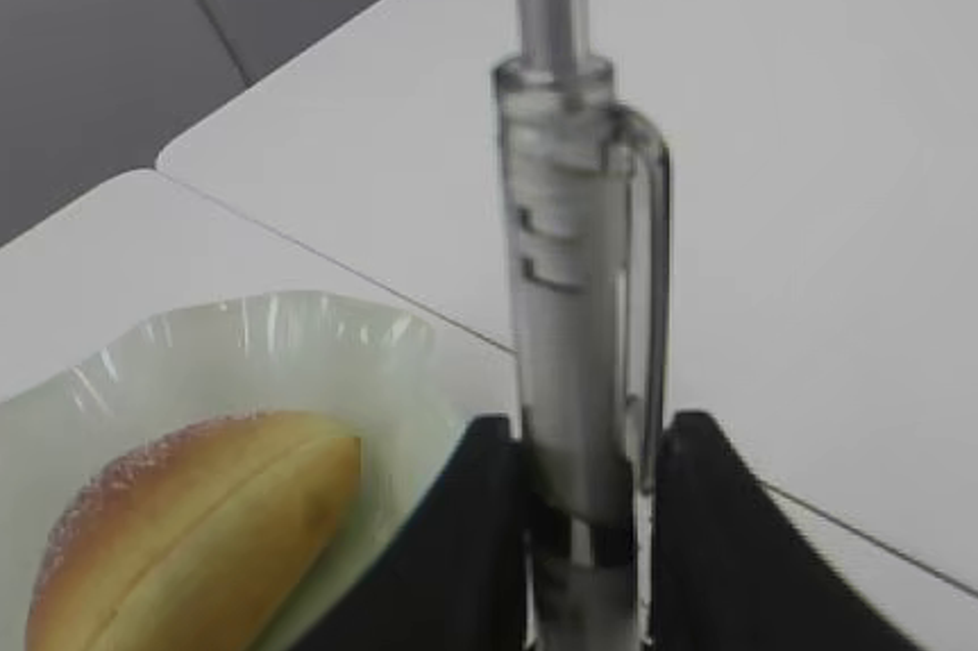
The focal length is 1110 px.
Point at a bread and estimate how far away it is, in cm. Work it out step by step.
Location: (180, 563)
Endpoints: (95, 478), (257, 640)
Span in the image = √((257 − 95)² + (640 − 478)²) = 229 px
Real span ≈ 7.0 cm
Depth = focal length × real span / span in the image = 1110 × 7.0 / 229 = 33.9 cm
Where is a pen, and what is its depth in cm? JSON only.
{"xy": [572, 370], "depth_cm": 10.2}
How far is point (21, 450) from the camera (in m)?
0.409
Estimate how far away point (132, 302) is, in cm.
56.6
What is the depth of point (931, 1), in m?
0.542
